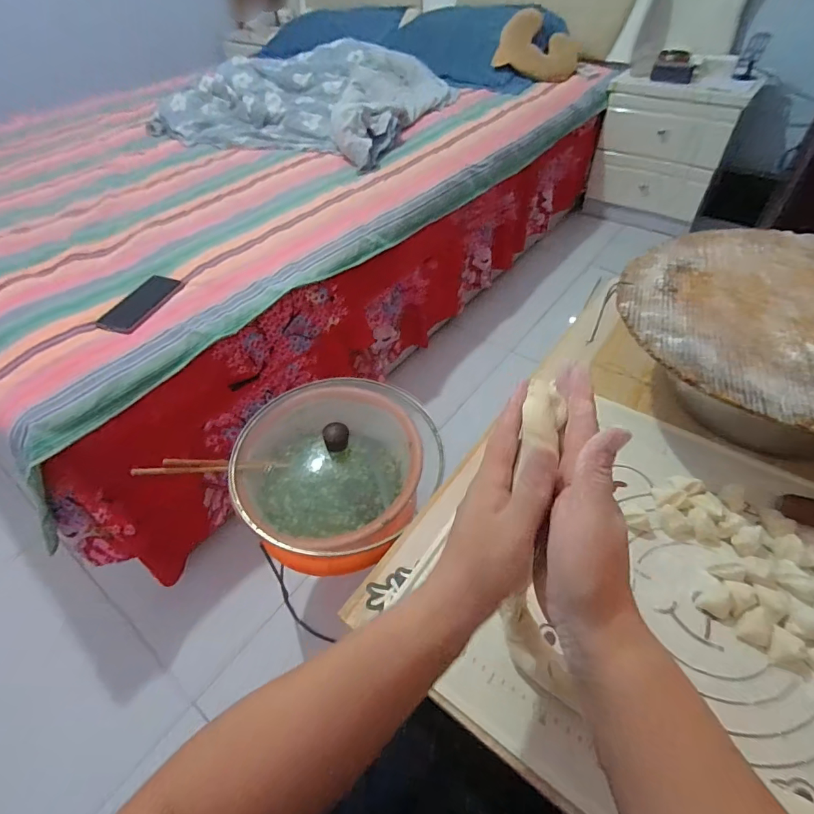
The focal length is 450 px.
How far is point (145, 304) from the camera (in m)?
0.84
